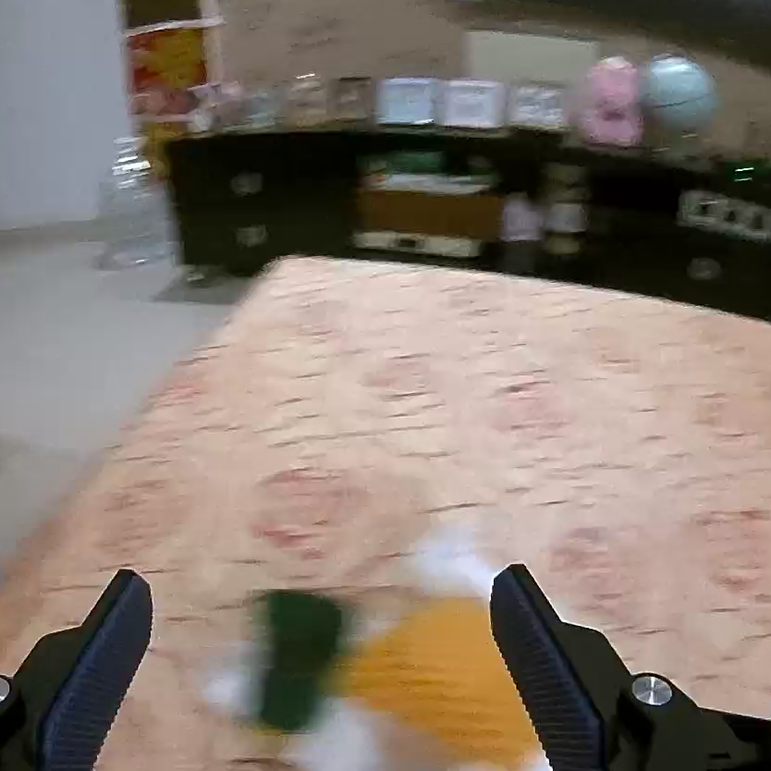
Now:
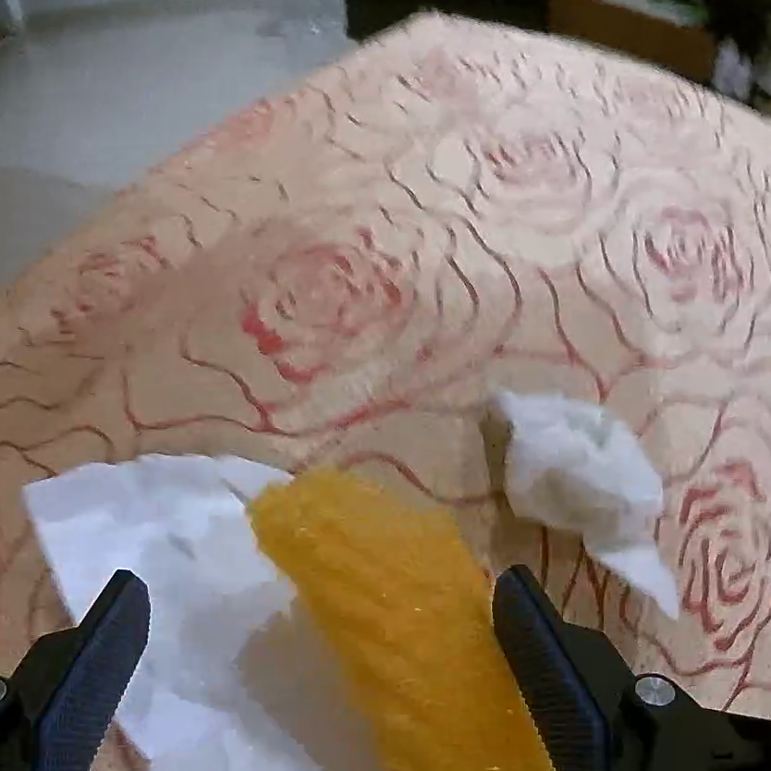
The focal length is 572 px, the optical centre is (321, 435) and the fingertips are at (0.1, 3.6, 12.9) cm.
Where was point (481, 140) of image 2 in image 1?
[365, 370]
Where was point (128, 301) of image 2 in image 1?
[160, 530]
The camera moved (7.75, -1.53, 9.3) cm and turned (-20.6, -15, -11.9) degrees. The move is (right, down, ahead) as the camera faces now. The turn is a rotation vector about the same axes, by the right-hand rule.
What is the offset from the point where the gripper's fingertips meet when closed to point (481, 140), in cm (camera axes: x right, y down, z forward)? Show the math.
Same point in image 1: (365, 370)
Lens distortion: too large to triangulate
Depth ≈ 26.7 cm
Right of the camera ≈ 8.5 cm
Down from the camera ≈ -15.7 cm
Offset = (right, down, depth) - fingertips = (8.5, -15.7, 26.7) - (0.1, 3.6, 12.9) = (8.4, -19.3, 13.8) cm
Between the fingers? no
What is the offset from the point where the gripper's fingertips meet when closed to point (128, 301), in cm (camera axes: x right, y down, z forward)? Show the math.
Same point in image 1: (160, 530)
Lens distortion: small
With the camera's turn undone = (160, 530) rotated by (20.6, 15, 11.9) degrees = (319, 304)
Shift in x = 319 - 128 = 191 px
Pixels from centre = 319 - 321 = -2 px
Depth = (focal length × move right - pixels from centre × move ahead) / shift = (572 × 7.75 - (-2) × 9.3) / 191 = (4433 - (-18.6)) / 191 = 4451.6 / 191 = 23.3 cm
Right of the camera ≈ -8.4 cm
Down from the camera ≈ -5.8 cm
Offset = (right, down, depth) - fingertips = (-8.4, -5.8, 23.3) - (0.1, 3.6, 12.9) = (-8.5, -9.4, 10.4) cm
Between the fingers? no
